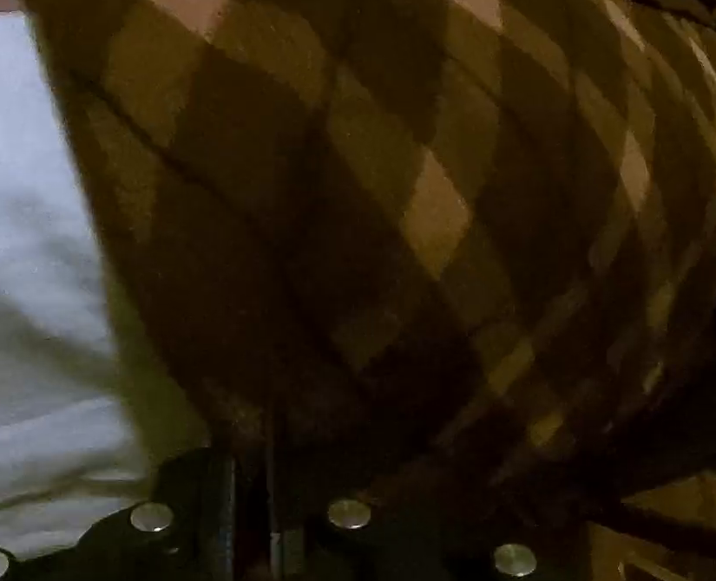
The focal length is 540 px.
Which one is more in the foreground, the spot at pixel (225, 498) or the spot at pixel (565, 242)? the spot at pixel (225, 498)
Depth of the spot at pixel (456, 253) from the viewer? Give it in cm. 10.0 cm
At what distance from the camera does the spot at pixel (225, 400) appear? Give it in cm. 9.0 cm
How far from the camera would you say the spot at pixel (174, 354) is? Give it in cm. 8.7 cm
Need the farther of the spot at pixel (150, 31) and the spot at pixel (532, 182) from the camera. the spot at pixel (532, 182)
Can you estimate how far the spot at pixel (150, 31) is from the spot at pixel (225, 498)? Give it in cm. 8.0 cm
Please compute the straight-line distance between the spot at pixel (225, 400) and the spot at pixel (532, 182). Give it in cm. 7.6 cm
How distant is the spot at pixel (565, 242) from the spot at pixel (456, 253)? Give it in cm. 3.2 cm
